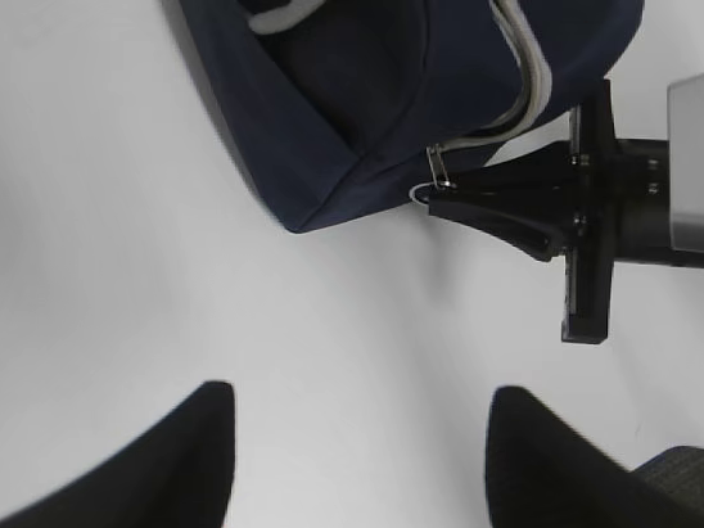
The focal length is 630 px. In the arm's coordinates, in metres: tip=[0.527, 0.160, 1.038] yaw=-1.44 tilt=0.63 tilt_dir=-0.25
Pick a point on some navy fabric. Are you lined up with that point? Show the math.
Navy fabric: at (335, 103)
Going straight down, the gripper lands at: (242, 430)
Error right in the image ≈ 0.022 m
Error up in the image ≈ 0.144 m
Image right, in the arm's axes = (cos(yaw), sin(yaw)) = (cos(-1.44), sin(-1.44)) = (0.130, -0.991)
Image up, in the arm's axes = (-sin(yaw), cos(yaw)) = (0.991, 0.130)
Move = error right · image right + error up · image up = 0.022 · (0.130, -0.991) + 0.144 · (0.991, 0.130) = (0.146, -0.003) m
New position = tip + move = (0.527, 0.160) + (0.146, -0.003) = (0.673, 0.157) m
Length of the move = √(0.146² + (-0.003)²) = 0.146 m
Lined up (within 0.02 m)? 0.146 ≥ 0.02, so no
